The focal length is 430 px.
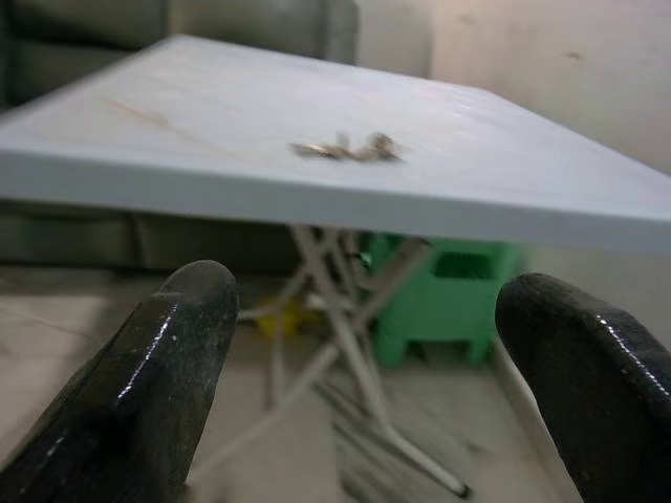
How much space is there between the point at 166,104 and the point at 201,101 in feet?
0.155

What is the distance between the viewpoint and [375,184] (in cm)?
36.5

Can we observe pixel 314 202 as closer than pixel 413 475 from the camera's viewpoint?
Yes

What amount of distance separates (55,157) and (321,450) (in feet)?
2.586

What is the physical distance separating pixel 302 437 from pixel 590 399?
93.3cm

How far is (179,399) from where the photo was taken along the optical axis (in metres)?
0.069

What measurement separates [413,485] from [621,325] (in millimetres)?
936

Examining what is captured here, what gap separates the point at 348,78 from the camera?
812 mm

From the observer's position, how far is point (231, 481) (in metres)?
0.821

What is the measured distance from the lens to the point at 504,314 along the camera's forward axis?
9.8 cm

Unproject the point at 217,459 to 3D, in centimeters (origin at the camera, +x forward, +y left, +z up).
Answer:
(83.6, 23.8, -41.9)

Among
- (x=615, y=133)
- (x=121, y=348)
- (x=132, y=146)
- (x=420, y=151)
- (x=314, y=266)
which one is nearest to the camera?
(x=121, y=348)

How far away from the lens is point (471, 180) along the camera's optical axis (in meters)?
0.419

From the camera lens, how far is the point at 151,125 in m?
0.392

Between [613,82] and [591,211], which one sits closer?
[591,211]

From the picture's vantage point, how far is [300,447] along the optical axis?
893mm

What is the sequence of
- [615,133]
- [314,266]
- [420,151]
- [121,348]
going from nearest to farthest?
[121,348] < [420,151] < [314,266] < [615,133]

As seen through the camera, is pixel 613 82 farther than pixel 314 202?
Yes

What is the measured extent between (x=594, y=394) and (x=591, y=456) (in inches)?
0.41

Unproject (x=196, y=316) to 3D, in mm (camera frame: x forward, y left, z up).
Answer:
(74, 25, -12)

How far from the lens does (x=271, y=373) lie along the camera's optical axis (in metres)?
1.039

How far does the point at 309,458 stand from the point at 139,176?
2.457 feet

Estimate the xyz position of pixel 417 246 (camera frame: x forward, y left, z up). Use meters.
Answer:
(0.679, -0.131, 0.006)
